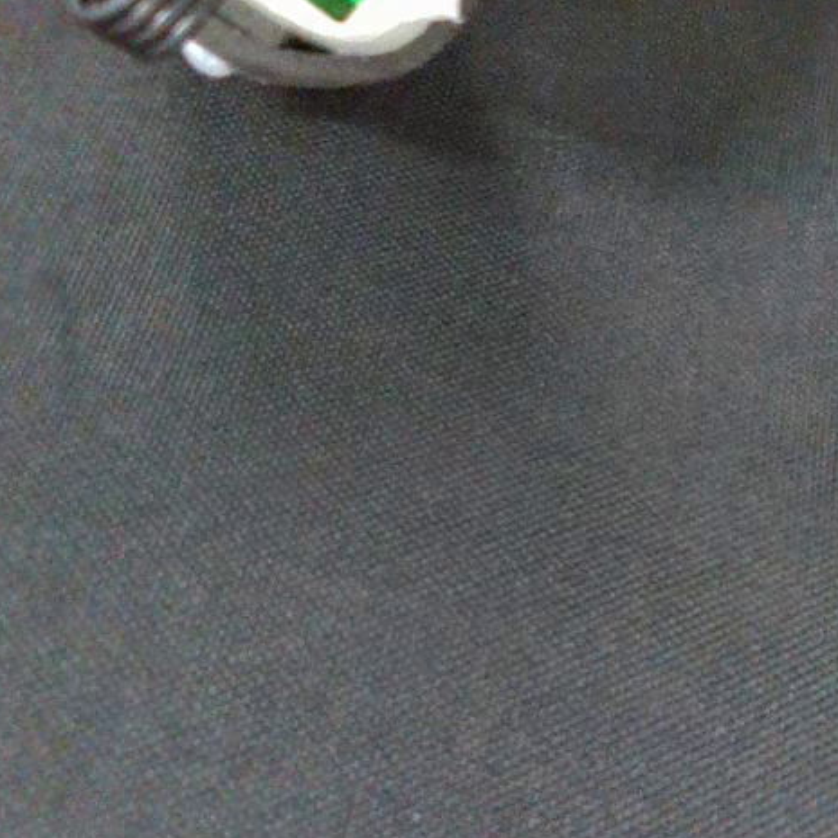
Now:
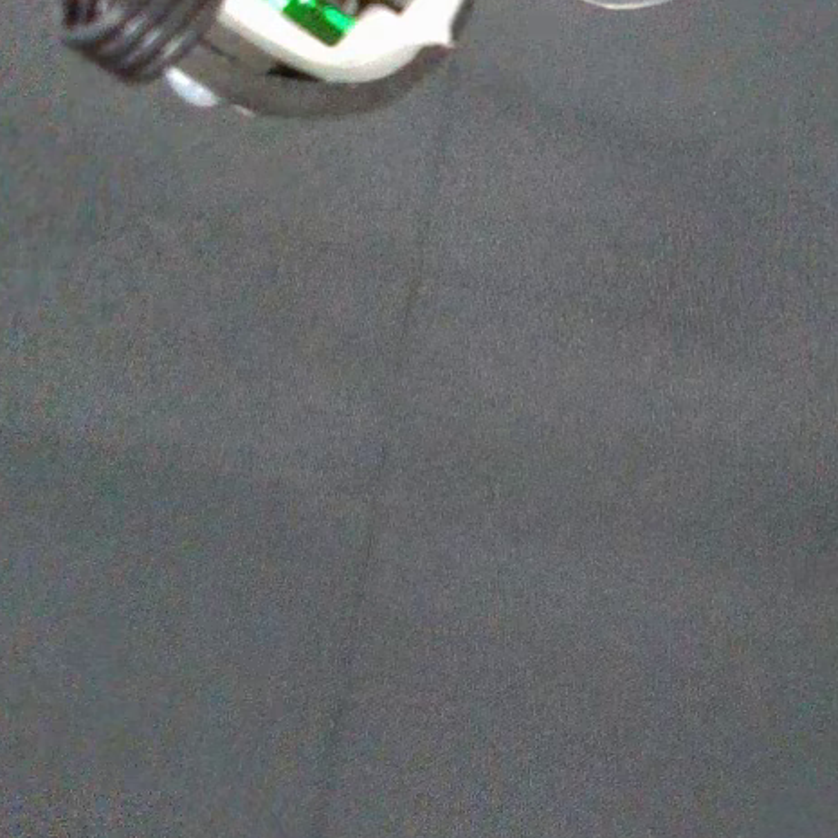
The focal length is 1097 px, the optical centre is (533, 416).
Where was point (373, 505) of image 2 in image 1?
out of view
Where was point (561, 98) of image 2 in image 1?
out of view
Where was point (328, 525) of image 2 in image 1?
out of view
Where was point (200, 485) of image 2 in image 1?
[567, 639]
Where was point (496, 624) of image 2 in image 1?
out of view
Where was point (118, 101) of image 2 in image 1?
out of view
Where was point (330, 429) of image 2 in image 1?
[827, 513]
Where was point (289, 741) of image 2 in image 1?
out of view
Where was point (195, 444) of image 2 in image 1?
[551, 540]
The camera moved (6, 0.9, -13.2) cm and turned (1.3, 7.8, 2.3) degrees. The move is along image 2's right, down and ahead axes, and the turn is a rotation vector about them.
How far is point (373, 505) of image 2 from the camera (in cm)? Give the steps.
In image 1: out of view, so can't triangulate
Estimated depth ≈ 24.1 cm
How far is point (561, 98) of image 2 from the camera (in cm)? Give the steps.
In image 1: out of view, so can't triangulate
Estimated depth ≈ 30.8 cm
